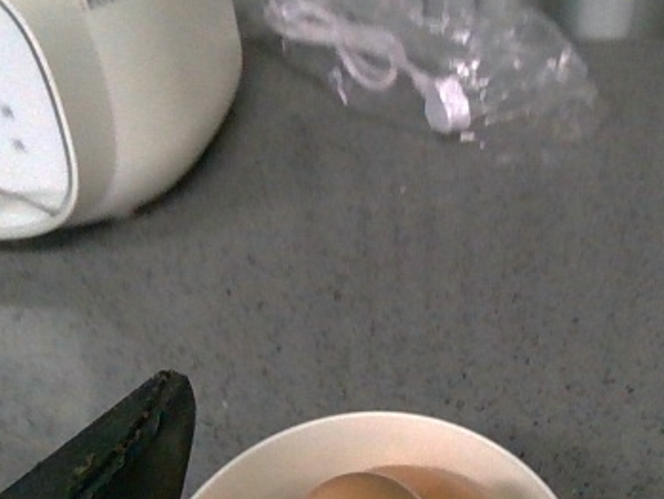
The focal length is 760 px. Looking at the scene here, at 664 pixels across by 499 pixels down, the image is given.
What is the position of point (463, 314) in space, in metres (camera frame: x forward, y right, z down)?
(0.336, 0.059, 0.029)

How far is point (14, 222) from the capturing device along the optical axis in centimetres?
36.8

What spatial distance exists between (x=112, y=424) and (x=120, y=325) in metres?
0.271

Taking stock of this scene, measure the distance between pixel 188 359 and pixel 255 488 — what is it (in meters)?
0.111

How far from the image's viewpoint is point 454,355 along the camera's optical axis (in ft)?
1.038

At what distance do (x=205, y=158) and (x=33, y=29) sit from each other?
161 mm

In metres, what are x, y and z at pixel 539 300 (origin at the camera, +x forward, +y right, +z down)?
(0.337, 0.095, 0.023)

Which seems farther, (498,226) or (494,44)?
(494,44)

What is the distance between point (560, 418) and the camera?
0.286 meters

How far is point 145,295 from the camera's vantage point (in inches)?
14.45

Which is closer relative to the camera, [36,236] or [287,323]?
[287,323]

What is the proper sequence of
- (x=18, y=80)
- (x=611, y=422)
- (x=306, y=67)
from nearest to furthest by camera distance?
1. (x=611, y=422)
2. (x=18, y=80)
3. (x=306, y=67)

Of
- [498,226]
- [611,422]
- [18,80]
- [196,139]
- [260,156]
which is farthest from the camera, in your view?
[260,156]

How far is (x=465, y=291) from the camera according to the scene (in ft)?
1.142

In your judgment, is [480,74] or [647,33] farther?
[647,33]

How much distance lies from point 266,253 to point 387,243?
0.199 feet

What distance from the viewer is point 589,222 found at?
0.380 meters

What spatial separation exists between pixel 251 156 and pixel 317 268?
0.116m

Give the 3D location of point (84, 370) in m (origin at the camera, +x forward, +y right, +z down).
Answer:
(0.332, -0.103, 0.051)

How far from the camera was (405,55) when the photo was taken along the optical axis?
481mm

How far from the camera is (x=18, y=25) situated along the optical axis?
0.307 meters

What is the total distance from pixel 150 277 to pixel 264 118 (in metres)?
0.159

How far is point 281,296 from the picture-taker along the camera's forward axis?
14.04 inches
